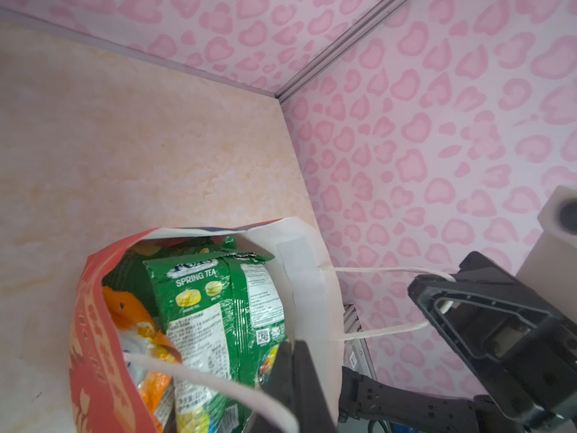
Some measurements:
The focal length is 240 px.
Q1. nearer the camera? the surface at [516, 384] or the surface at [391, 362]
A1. The surface at [516, 384] is closer.

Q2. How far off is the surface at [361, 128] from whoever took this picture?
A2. Depth: 727 mm.

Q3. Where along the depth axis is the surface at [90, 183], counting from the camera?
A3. The surface at [90, 183] sits about 372 mm away.

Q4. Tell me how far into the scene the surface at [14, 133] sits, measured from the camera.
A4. 325 mm.

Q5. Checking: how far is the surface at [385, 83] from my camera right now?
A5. Roughly 664 mm from the viewpoint.

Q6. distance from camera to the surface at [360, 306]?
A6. 835 mm.

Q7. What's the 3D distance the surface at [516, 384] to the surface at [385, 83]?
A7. They're about 688 mm apart.

